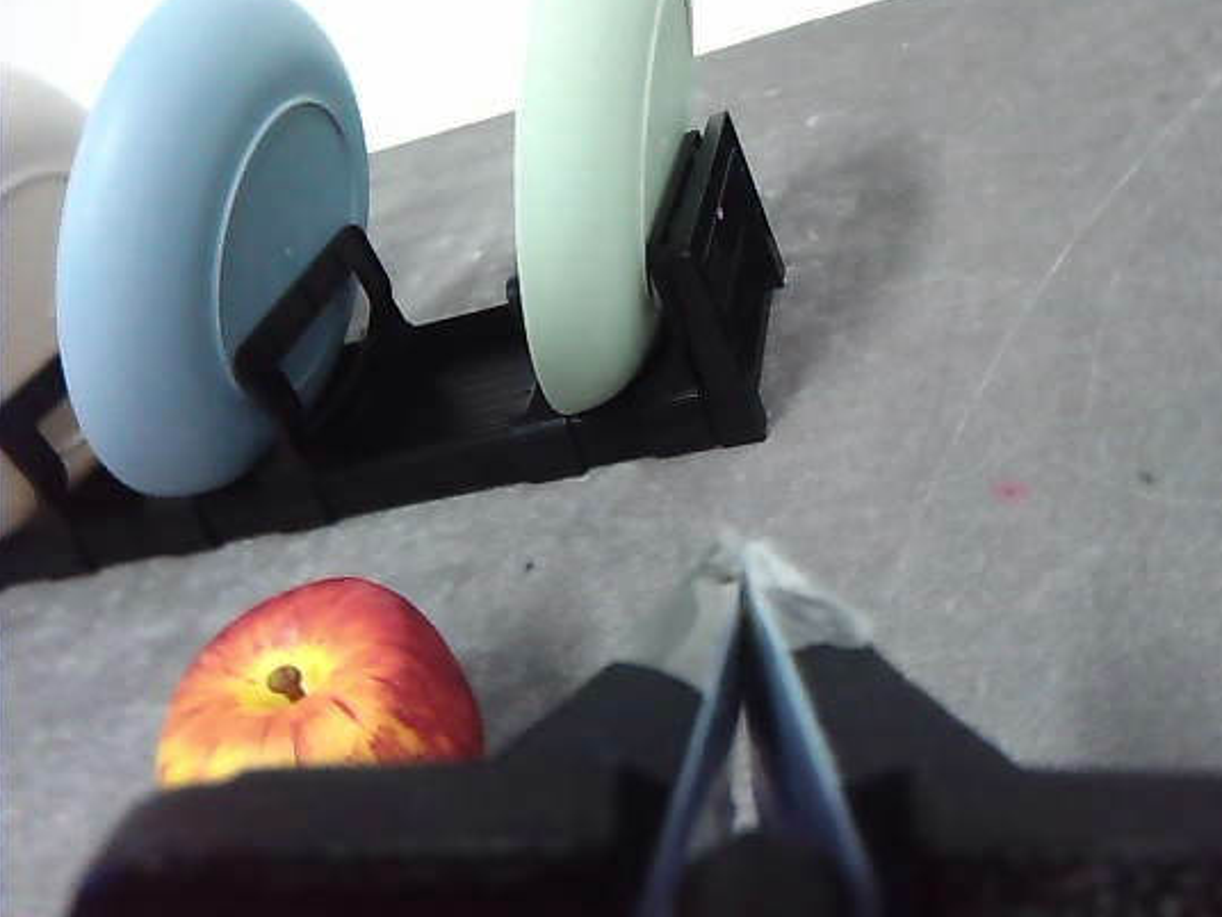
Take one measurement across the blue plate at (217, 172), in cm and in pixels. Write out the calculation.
Actual size ≈ 18.1 cm
Opposite edges: (105, 463), (294, 6)
Apparent size = √((294 − 105)² + (463 − 6)²) = 495 px
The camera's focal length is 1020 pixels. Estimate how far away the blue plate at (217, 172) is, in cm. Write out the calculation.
Distance from the camera = focal length × actual size / apparent size = 1020 × 18.1 / 495 = 37.3 cm
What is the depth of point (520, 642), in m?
0.32
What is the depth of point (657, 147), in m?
0.33
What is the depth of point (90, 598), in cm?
42.5
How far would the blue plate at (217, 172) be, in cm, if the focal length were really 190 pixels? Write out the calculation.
Distance from the camera = focal length × actual size / apparent size = 190 × 18.1 / 495 = 6.9 cm
